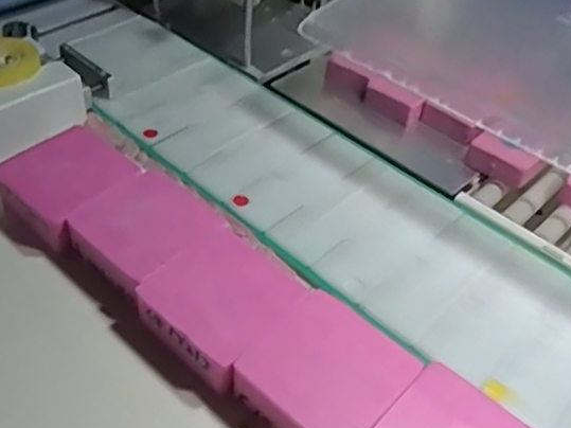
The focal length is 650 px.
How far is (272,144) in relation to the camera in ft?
1.55

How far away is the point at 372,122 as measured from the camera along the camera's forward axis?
0.52 metres

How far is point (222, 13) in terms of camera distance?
24.20 inches

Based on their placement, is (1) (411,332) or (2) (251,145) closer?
(1) (411,332)

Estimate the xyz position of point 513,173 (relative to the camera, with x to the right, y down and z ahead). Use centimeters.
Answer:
(15.7, -2.8, 45.7)

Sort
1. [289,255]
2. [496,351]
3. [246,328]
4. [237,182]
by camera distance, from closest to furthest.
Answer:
[246,328] → [496,351] → [289,255] → [237,182]

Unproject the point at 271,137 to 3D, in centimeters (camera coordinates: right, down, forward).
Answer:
(-1.0, -5.7, 47.9)

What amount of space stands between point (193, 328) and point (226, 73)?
273 millimetres

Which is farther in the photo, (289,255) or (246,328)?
(289,255)

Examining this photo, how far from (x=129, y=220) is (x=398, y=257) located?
0.16 metres

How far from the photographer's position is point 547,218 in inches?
17.69

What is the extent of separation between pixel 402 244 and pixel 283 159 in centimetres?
10.6

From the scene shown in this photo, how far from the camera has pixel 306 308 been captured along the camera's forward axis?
33.7 centimetres

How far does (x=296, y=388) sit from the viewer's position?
12.01 inches

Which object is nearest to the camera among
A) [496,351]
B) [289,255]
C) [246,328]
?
[246,328]

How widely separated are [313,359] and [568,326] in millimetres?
156

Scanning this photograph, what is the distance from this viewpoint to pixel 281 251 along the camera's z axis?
1.312 feet

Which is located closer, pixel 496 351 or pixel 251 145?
pixel 496 351

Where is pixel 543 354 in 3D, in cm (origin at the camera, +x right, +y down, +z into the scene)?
(14.0, 7.6, 36.0)

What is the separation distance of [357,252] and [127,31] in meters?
0.31

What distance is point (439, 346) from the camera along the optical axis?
1.185 ft

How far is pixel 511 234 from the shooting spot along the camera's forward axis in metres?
0.43

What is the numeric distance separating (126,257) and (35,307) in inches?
7.14
